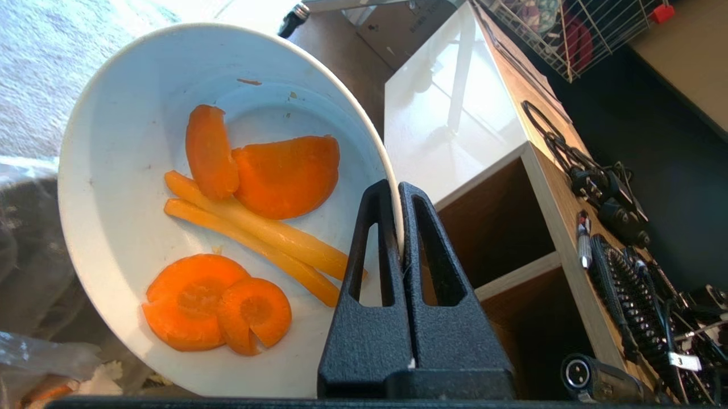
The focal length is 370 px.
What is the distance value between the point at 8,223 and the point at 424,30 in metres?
1.522

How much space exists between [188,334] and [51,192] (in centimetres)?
13.6

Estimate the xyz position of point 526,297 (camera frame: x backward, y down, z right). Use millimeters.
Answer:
(-421, 106, 186)

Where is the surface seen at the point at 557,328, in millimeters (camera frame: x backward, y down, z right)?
(-457, 154, 241)

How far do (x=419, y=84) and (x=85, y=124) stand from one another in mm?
905

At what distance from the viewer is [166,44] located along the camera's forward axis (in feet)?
0.381

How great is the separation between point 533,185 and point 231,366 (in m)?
0.422

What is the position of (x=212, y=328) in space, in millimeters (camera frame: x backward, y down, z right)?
(-143, 48, -60)

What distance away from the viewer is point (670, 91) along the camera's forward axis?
0.851 meters

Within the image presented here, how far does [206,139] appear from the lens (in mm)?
150

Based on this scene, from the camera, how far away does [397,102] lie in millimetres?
1018

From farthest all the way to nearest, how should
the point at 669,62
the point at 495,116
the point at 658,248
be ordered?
the point at 669,62, the point at 658,248, the point at 495,116

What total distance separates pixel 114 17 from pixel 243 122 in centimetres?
77.2

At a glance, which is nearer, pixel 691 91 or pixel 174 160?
pixel 174 160

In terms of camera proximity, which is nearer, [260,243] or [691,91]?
[260,243]

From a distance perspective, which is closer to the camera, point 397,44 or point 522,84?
point 522,84

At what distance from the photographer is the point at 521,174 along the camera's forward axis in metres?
0.525

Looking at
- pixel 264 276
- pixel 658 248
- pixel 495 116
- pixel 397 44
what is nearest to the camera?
pixel 264 276

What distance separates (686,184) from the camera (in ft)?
2.413

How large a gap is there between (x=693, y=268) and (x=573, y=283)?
0.502 metres

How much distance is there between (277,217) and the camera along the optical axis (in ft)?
0.512

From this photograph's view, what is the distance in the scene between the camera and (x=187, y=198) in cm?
15.7

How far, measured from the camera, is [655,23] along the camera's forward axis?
0.902 meters
